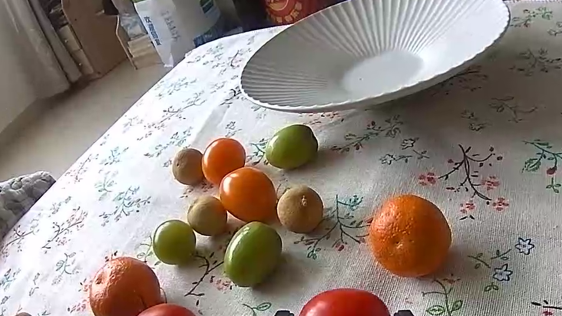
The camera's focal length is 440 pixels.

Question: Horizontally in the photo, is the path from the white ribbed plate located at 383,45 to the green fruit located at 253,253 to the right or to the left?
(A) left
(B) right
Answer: (A)

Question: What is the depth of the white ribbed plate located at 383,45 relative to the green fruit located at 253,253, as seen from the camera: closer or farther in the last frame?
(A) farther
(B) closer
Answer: (A)

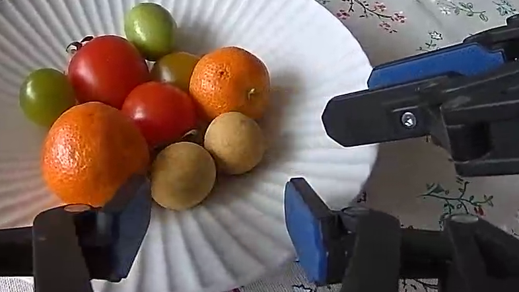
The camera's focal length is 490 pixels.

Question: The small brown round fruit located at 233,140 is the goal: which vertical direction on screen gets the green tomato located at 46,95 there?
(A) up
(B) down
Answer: (B)

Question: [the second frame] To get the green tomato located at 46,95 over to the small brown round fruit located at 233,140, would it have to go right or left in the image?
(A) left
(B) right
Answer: (B)

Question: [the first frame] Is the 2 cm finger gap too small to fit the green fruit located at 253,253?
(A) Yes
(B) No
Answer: (A)

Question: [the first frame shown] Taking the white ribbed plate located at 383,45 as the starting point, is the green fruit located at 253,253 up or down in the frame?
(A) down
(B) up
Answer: (A)

